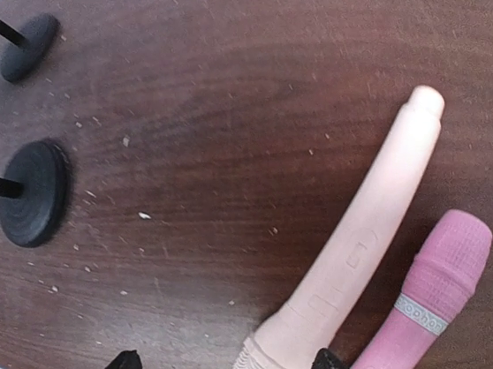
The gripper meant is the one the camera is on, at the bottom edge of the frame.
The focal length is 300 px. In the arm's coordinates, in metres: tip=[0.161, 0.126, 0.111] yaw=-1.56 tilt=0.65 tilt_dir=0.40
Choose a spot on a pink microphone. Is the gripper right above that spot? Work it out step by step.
Pink microphone: pixel (446, 270)
Where the gripper would land: (263, 319)
Gap right in the picture ~ 0.110 m
Gap up in the picture ~ 0.023 m
Picture right, in the arm's axes = (cos(yaw), sin(yaw)) = (cos(-1.56), sin(-1.56)) = (0.011, -1.000)
Picture up, in the arm's axes = (-sin(yaw), cos(yaw)) = (1.000, 0.011)
Move = gap right * picture right + gap up * picture up = 0.110 * (0.011, -1.000) + 0.023 * (1.000, 0.011) = (0.024, -0.110) m
New position = tip + move = (0.161, 0.126) + (0.024, -0.110) = (0.185, 0.016) m
Length of the move = sqrt(0.024**2 + (-0.110)**2) = 0.113 m
Lined up (within 0.02 m)? 0.113 >= 0.02, so no
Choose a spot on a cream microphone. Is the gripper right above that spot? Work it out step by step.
Cream microphone: pixel (273, 365)
Where the gripper would land: (263, 319)
Gap right in the picture ~ 0.009 m
Gap up in the picture ~ -0.022 m
Picture right, in the arm's axes = (cos(yaw), sin(yaw)) = (cos(-1.56), sin(-1.56)) = (0.011, -1.000)
Picture up, in the arm's axes = (-sin(yaw), cos(yaw)) = (1.000, 0.011)
Move = gap right * picture right + gap up * picture up = 0.009 * (0.011, -1.000) + (-0.022) * (1.000, 0.011) = (-0.022, -0.009) m
New position = tip + move = (0.161, 0.126) + (-0.022, -0.009) = (0.139, 0.117) m
Length of the move = sqrt((-0.022)**2 + (-0.009)**2) = 0.024 m
Lined up (within 0.02 m)? 0.024 >= 0.02, so no
